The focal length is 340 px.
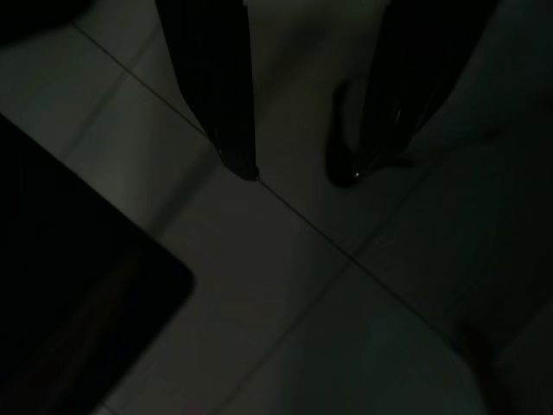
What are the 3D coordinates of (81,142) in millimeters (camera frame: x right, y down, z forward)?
(-421, -156, 737)

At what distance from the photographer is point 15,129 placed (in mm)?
748

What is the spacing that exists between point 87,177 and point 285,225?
0.441m

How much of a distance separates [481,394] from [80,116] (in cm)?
90.8

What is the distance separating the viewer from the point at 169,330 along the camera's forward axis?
738mm

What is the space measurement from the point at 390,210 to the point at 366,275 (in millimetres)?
138

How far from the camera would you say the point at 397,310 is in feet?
2.253

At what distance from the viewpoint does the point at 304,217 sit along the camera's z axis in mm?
689

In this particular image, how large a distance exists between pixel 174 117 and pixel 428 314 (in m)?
0.655

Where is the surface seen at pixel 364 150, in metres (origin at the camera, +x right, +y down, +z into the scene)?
(0.024, -0.017, 0.092)

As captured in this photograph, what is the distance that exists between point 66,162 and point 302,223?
52.9 cm

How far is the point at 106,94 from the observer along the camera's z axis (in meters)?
0.723

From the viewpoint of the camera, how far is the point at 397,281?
0.682 meters

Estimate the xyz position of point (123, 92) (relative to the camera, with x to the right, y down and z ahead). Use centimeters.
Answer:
(-32.0, -25.5, 71.7)

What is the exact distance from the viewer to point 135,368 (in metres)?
0.757

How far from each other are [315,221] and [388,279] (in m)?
0.186

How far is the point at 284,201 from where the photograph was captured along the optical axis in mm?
690

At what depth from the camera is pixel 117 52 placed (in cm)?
71.4
